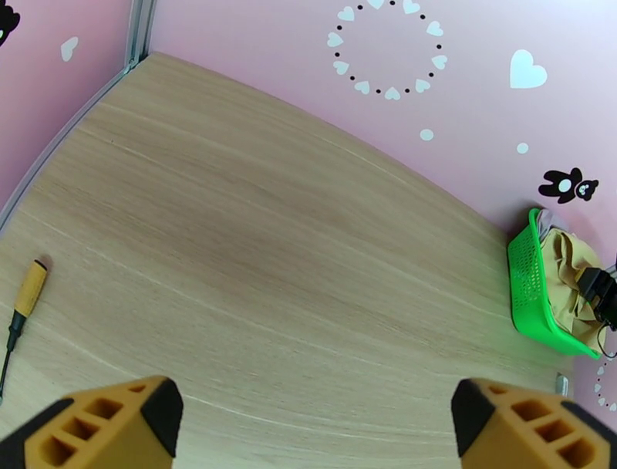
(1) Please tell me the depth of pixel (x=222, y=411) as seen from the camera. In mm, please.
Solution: 257
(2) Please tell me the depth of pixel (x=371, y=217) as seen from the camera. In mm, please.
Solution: 439
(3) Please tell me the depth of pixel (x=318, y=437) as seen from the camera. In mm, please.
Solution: 280
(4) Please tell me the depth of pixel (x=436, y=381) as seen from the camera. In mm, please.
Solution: 367
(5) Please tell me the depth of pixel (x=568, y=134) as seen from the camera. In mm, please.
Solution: 385
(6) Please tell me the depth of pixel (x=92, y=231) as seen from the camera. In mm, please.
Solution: 271
